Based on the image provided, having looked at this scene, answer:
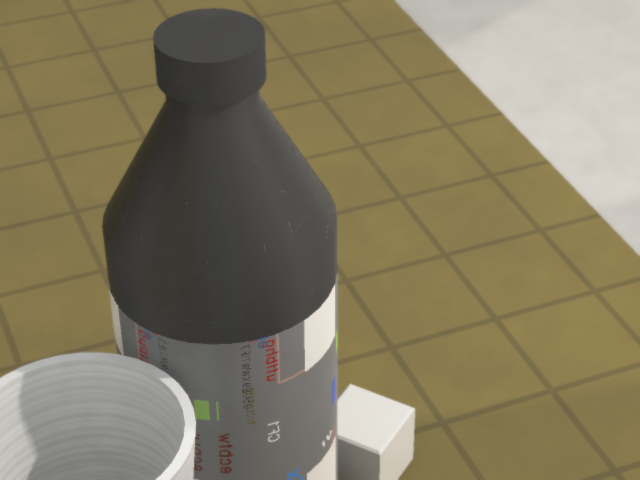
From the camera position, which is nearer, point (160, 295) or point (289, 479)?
point (160, 295)

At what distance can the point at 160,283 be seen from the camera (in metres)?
0.406

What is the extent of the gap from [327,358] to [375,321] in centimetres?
16.3

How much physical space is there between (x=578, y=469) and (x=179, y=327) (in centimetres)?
19.2

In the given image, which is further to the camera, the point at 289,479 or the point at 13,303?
the point at 13,303

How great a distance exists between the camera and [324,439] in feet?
1.516

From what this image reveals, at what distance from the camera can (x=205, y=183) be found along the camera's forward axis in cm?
39.9

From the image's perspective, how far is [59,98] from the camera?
74.9 centimetres

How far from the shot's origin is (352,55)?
782mm

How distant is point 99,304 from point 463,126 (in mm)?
212

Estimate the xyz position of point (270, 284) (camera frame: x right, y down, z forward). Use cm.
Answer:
(-1.4, 1.2, 40.7)

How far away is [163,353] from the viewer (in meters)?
0.422

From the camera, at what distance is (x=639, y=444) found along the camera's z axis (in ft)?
1.798

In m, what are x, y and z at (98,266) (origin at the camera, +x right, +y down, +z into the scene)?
(-0.096, 0.011, 0.637)

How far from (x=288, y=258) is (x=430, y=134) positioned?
32.2cm

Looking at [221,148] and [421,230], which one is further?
[421,230]

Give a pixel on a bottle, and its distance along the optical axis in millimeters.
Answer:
[229, 259], 402 millimeters

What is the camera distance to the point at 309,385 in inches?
17.32
